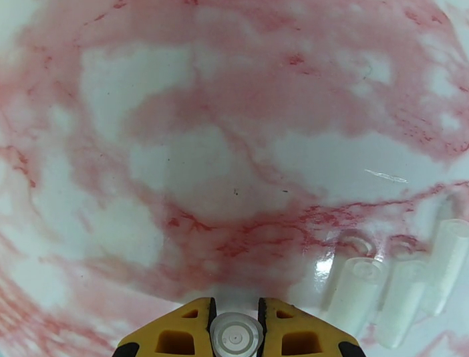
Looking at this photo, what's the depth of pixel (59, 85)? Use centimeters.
About 7.4 centimeters
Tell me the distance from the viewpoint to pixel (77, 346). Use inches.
About 4.8 inches
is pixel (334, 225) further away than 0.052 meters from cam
Yep
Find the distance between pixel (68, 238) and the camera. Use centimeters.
About 9.4 centimeters
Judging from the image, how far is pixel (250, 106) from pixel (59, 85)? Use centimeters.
About 6.2 centimeters
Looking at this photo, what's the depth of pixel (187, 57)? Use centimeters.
About 7.0 centimeters
